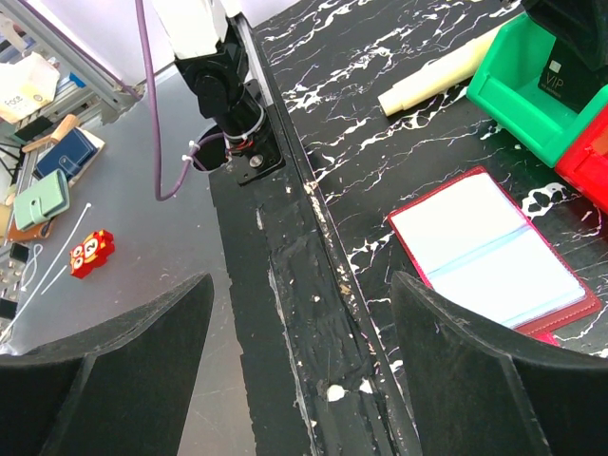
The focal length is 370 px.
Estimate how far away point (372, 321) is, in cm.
34.0
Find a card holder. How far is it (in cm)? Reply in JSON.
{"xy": [45, 199], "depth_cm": 64.0}
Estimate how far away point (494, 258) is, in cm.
31.2
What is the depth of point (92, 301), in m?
0.516
